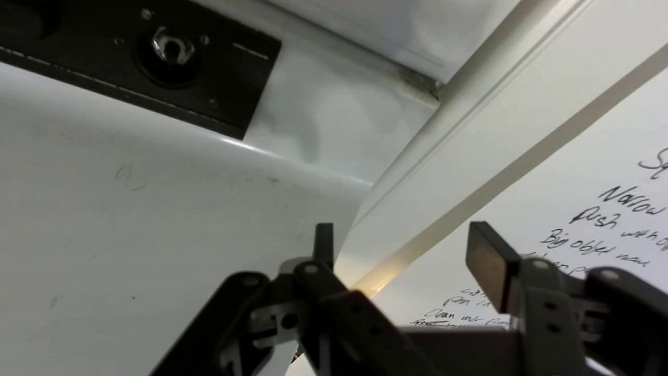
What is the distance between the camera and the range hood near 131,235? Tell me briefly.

The range hood near 131,235 appears at a camera distance of 15.9 centimetres.

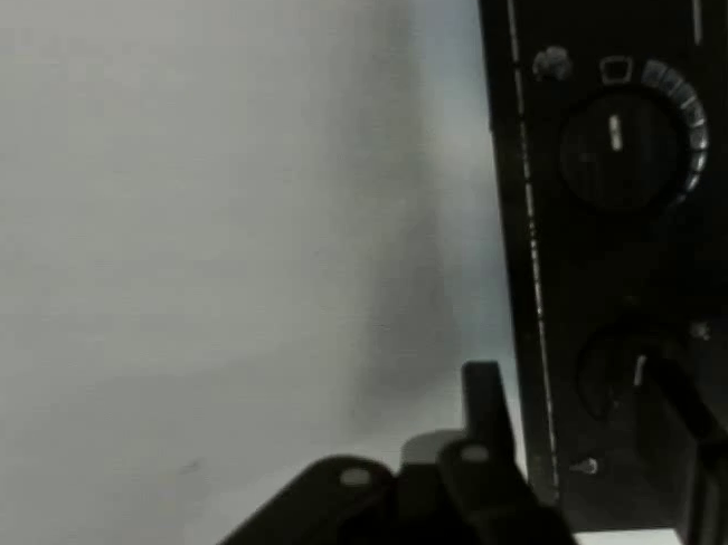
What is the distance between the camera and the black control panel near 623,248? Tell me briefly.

The black control panel near 623,248 appears at a camera distance of 17.4 centimetres.

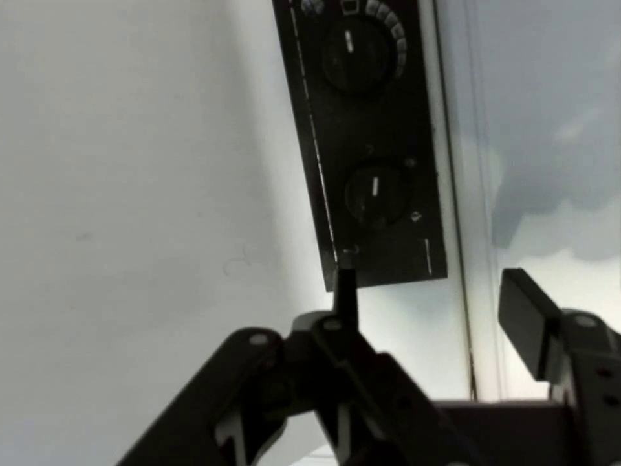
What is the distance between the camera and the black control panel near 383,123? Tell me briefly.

The black control panel near 383,123 appears at a camera distance of 17.3 centimetres.

